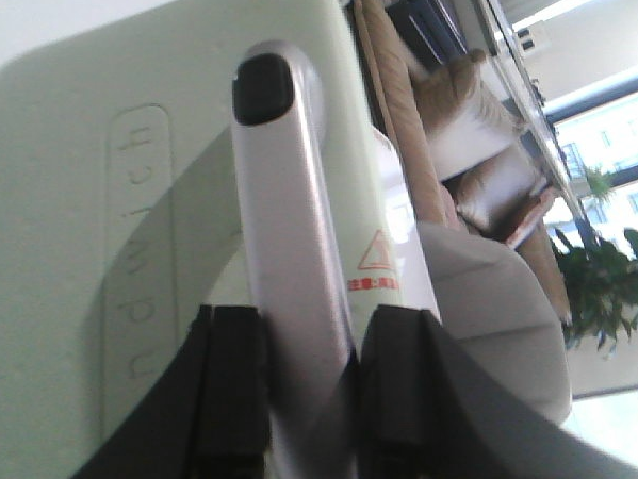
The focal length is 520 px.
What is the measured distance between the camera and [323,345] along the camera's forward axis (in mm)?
104

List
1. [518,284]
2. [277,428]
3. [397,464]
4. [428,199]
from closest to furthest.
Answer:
1. [397,464]
2. [277,428]
3. [518,284]
4. [428,199]

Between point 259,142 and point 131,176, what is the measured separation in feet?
0.230

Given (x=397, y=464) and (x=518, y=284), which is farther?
(x=518, y=284)

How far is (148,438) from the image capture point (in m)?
0.073

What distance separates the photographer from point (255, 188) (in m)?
0.115

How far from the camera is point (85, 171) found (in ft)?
0.578

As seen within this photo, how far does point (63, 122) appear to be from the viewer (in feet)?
0.617

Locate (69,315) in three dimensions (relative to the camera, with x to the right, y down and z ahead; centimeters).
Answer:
(-7.6, 2.3, 16.0)

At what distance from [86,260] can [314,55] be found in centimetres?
9.6

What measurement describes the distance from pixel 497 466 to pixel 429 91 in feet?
6.545

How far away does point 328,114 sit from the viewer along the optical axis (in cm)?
15.3

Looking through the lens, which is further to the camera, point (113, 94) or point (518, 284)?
point (518, 284)

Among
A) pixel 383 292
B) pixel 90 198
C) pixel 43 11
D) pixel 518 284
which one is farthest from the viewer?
pixel 518 284

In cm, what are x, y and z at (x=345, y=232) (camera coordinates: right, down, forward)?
(0.7, -0.2, 14.2)

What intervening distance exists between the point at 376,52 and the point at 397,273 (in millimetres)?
1583

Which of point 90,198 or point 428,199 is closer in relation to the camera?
point 90,198

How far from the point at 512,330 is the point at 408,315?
1.041 metres

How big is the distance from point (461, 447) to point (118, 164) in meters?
0.140

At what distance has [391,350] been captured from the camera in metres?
0.097

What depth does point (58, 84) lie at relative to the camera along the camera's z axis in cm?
19.6

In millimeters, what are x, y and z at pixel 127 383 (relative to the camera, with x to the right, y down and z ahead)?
(-53, 40, 146)

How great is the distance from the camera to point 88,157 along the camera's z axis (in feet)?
0.585
